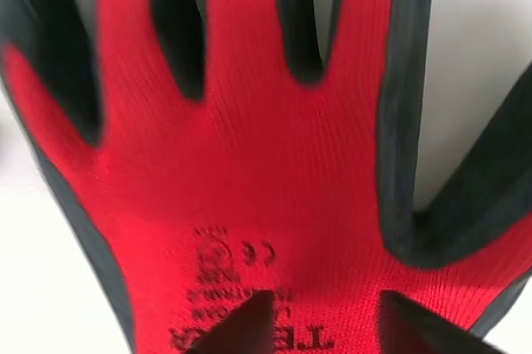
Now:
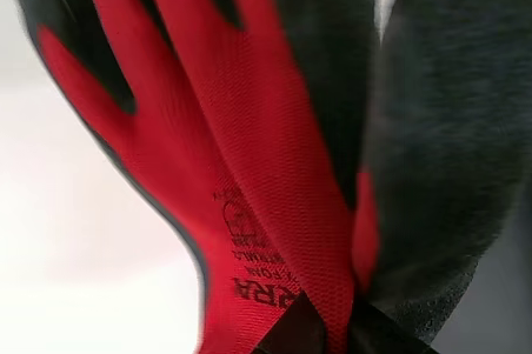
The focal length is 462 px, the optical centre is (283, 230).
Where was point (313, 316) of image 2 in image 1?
on the gripper
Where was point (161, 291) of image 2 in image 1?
out of view
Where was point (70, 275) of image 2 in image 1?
out of view
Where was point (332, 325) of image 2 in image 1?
on the gripper
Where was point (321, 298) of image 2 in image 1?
on the gripper
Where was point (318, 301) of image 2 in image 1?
on the gripper
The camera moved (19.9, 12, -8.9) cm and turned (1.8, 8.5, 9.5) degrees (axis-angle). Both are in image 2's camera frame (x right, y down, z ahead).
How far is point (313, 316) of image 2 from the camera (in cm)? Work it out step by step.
Match in image 1: it moves with the camera, so can't triangulate
Estimated depth ~ 8.8 cm
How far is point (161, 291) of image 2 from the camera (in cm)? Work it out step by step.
Match in image 1: out of view, so can't triangulate
Estimated depth ~ 27.9 cm
